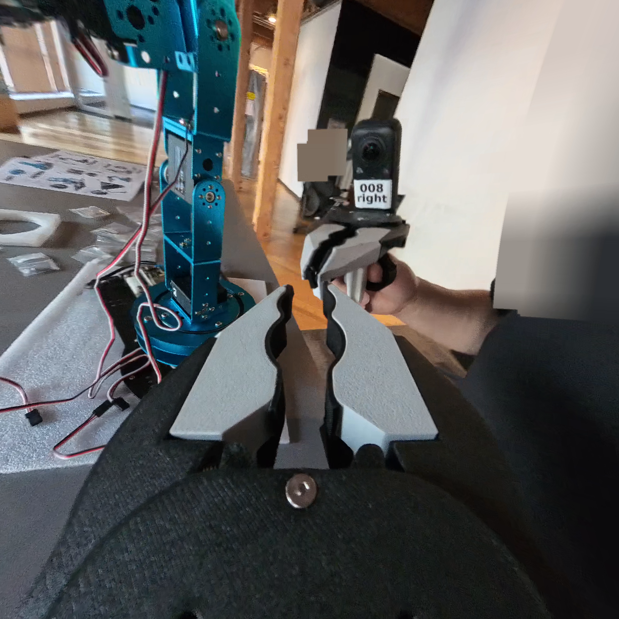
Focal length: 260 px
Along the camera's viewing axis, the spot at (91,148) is 463.7 centimetres out.
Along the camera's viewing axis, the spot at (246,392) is 7.4 centimetres out.
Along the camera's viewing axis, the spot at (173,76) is 16.3 centimetres out.
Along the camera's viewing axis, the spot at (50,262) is 40.0 centimetres out.
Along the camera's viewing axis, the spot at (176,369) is 8.2 centimetres out.
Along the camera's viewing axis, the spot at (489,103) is 204.7 centimetres out.
